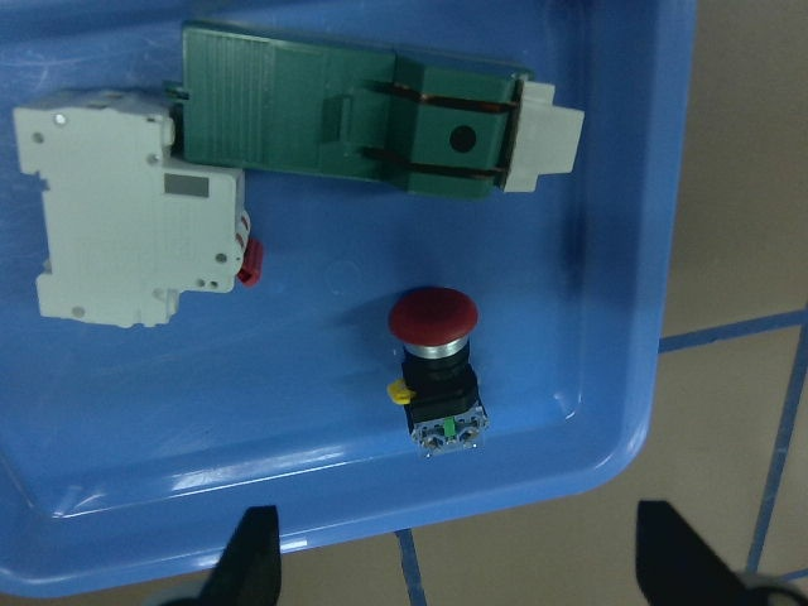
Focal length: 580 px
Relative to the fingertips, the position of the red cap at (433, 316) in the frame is higher.
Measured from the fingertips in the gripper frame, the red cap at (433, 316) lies 0.002 m to the left, 0.044 m up and 0.088 m forward.
